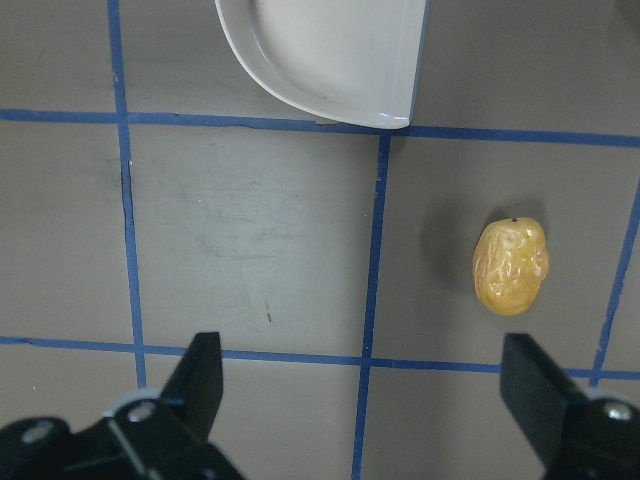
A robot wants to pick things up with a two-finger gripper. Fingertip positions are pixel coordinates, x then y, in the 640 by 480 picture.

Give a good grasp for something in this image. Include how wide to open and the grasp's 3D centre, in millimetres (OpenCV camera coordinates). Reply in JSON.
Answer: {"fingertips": [[463, 262], [550, 264]], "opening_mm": 83, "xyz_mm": [174, 24, 439]}

